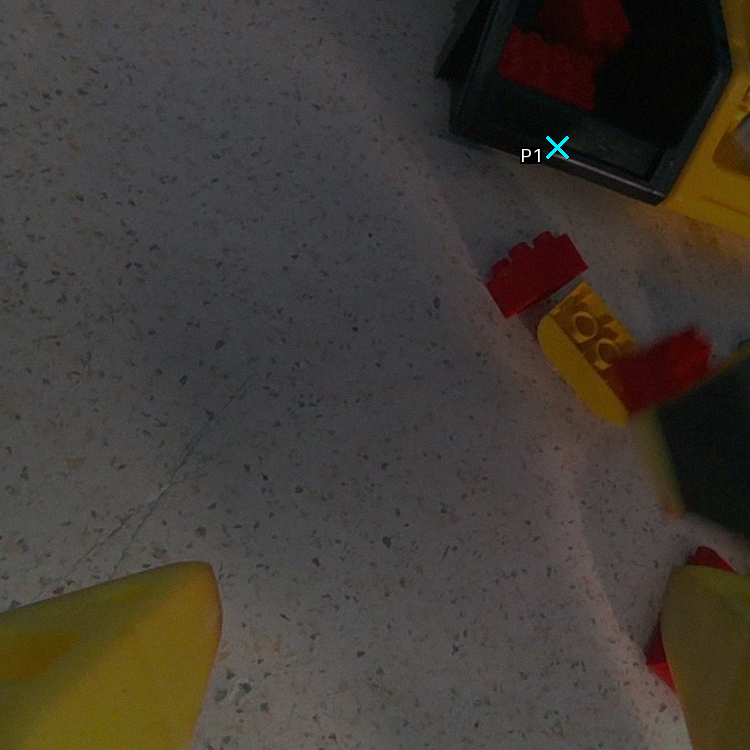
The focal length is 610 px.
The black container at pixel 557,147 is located 9.6 in from the end effector's fingertips.
